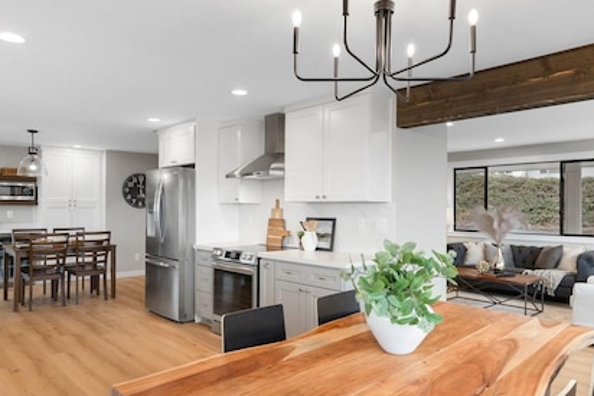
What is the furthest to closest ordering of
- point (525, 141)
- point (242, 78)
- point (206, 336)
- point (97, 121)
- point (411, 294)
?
point (525, 141), point (97, 121), point (206, 336), point (242, 78), point (411, 294)

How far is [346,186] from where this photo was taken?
379cm

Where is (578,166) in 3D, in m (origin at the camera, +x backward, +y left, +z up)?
(-6.36, -4.20, 0.47)

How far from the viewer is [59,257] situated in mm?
5794

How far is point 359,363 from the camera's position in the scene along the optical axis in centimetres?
150

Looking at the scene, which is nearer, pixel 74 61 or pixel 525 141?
pixel 74 61

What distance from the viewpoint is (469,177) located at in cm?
778

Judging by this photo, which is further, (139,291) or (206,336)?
(139,291)

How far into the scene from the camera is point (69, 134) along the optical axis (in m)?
6.48

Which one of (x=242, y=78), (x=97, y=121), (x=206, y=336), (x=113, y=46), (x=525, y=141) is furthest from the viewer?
(x=525, y=141)

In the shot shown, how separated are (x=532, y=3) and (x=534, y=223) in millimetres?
5671

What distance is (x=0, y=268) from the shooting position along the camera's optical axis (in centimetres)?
700

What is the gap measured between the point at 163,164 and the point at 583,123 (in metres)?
5.17

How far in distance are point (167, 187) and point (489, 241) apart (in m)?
5.20

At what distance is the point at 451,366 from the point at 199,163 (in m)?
4.12

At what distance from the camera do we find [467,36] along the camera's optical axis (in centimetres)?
252

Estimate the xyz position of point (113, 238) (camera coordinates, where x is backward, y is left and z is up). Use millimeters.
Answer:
(-8222, 3332, -746)

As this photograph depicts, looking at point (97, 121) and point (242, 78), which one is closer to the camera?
point (242, 78)

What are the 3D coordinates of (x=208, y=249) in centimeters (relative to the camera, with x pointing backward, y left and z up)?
(-479, 94, -56)

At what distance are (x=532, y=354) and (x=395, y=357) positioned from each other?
1.74 feet

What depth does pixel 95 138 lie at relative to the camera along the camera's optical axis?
6884 millimetres

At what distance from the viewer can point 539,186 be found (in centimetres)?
685

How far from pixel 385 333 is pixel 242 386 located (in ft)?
1.85
